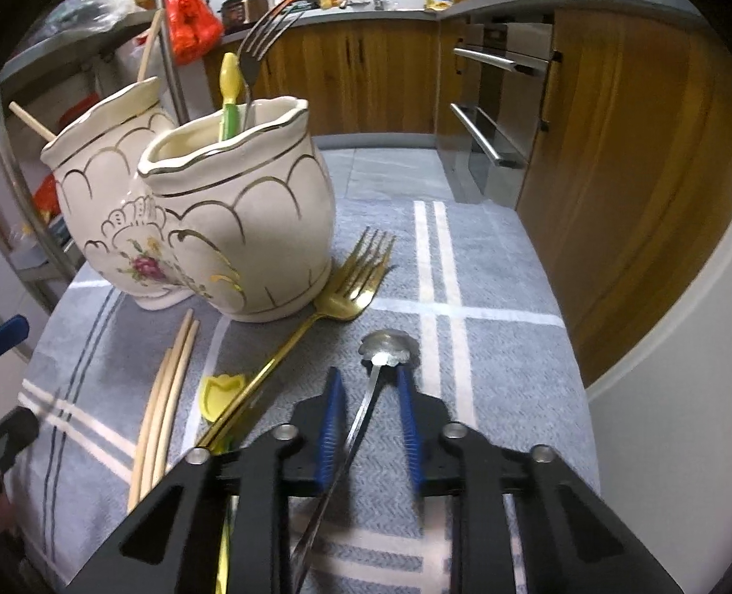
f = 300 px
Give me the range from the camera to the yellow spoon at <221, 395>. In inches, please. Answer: The depth is 4.8 inches.
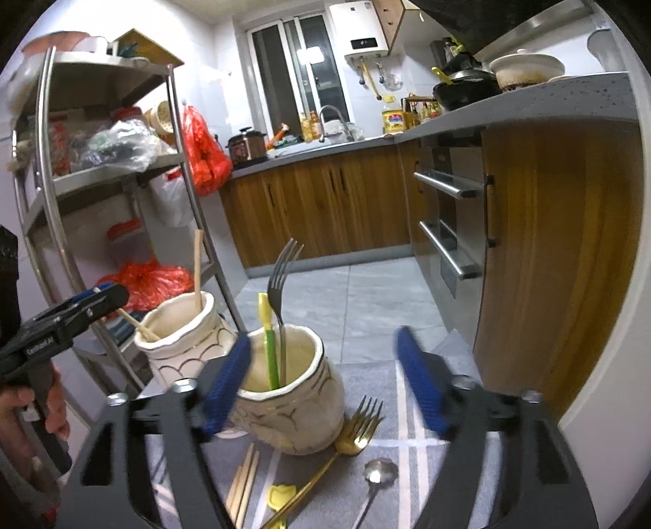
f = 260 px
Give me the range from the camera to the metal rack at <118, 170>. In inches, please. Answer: The depth is 18.3 inches.
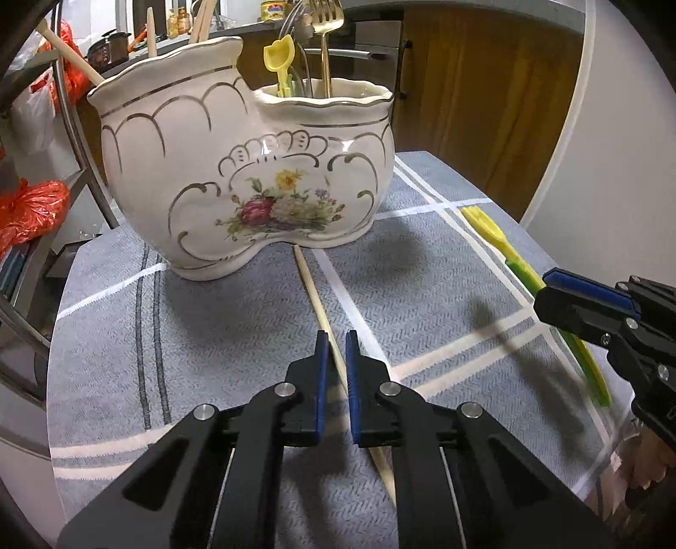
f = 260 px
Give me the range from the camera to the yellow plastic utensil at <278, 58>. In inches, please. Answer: The depth is 4.7 inches.
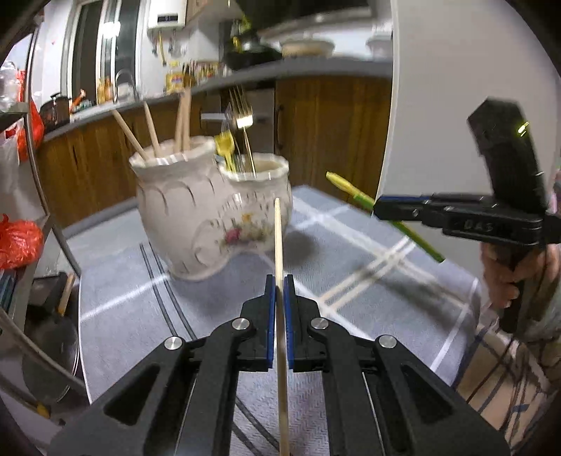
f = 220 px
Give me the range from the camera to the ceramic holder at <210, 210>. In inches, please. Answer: The depth is 8.0 inches.
